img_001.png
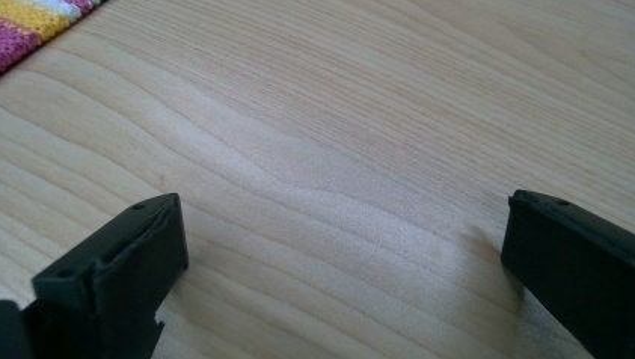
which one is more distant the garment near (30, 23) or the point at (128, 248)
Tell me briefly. Probably the garment near (30, 23).
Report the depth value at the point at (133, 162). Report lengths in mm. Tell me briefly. 111 mm from the camera.
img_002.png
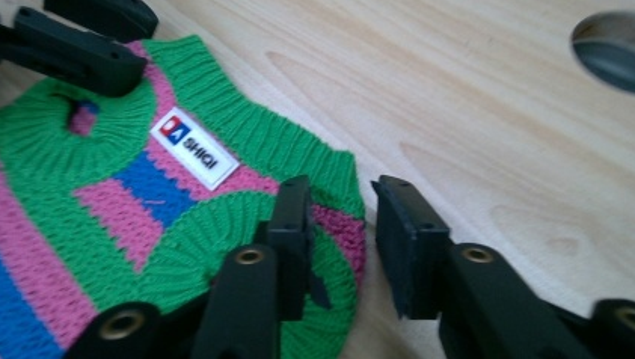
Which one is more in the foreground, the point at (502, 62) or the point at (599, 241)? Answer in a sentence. The point at (599, 241) is nearer.
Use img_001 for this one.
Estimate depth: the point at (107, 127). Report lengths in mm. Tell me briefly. About 117 mm from the camera.
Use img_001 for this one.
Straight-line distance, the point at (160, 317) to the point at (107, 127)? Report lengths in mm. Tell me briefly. Approximately 71 mm.
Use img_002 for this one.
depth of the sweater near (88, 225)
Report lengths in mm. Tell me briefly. 95 mm, roughly.
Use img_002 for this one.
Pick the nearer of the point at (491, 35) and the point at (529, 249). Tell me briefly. Looks like the point at (529, 249).
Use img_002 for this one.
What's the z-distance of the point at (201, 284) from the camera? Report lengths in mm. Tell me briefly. 86 mm.
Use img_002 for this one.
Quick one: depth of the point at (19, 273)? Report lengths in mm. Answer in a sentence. That's 91 mm.
